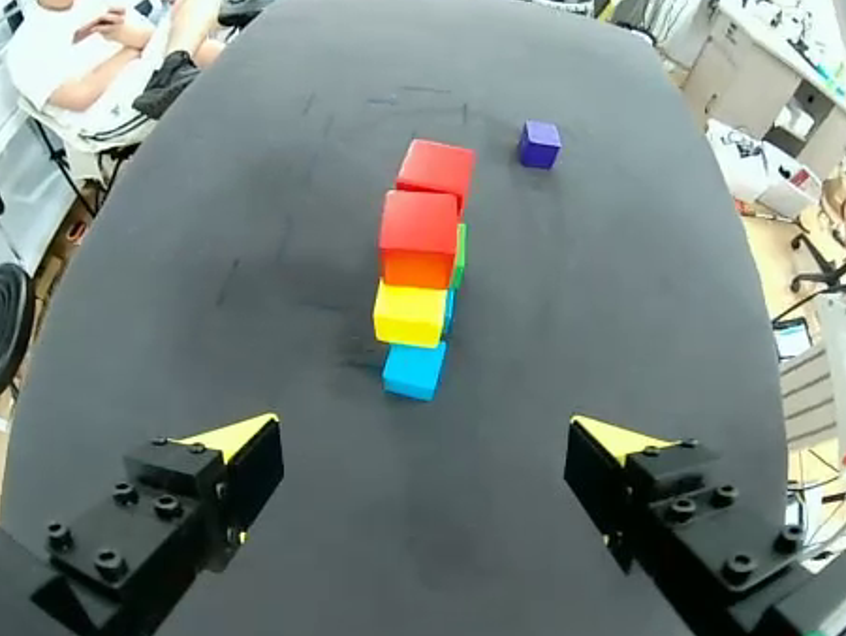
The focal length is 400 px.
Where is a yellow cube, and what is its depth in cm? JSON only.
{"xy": [410, 315], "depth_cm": 17.2}
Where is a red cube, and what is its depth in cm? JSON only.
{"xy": [435, 166], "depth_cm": 17.6}
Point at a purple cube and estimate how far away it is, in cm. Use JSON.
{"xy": [540, 145], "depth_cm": 32.7}
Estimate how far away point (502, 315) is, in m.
0.28
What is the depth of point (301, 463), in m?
0.22
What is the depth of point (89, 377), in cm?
22.0
